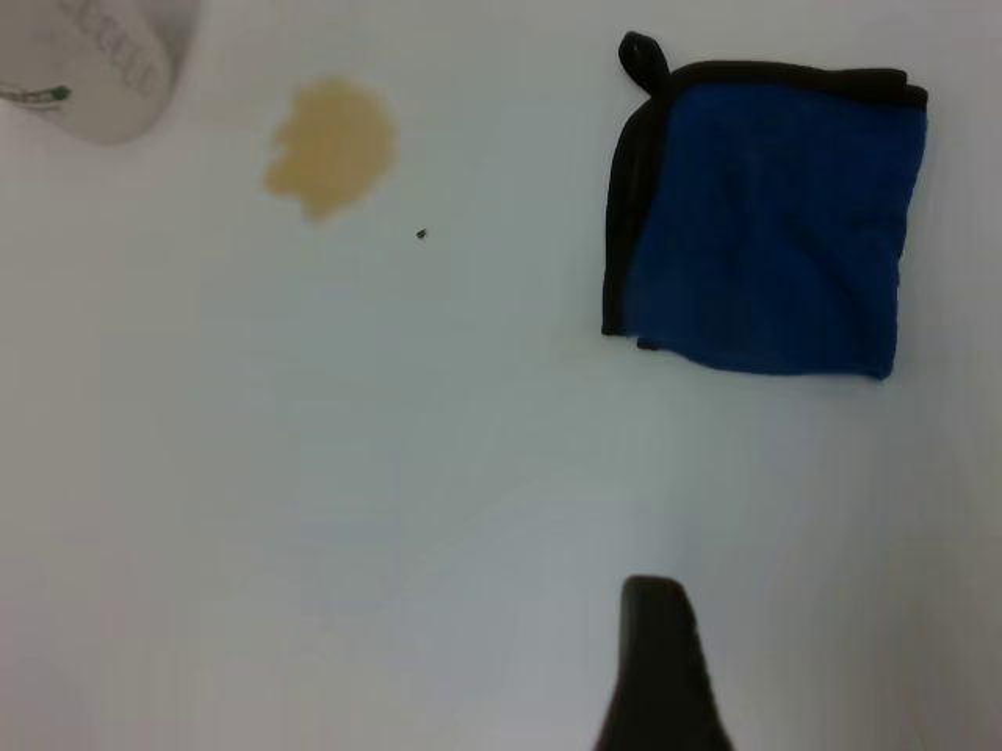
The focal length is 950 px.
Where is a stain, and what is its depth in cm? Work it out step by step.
Pixel: (329, 144)
Edges: (295, 199), (371, 90)
Apparent size = sqrt((371 - 295)^2 + (199 - 90)^2) = 133 px
True size: about 5.7 cm
Distance from the camera = focal length * true size / apparent size = 950 * 5.7 / 133 = 40.7 cm
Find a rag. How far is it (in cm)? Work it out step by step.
Pixel: (777, 218)
Edges: (733, 369), (776, 63)
Apparent size = sqrt((776 - 733)^2 + (369 - 63)^2) = 309 px
True size: about 12.3 cm
Distance from the camera = focal length * true size / apparent size = 950 * 12.3 / 309 = 37.8 cm
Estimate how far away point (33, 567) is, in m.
0.39
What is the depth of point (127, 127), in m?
0.41
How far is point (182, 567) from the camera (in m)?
0.38
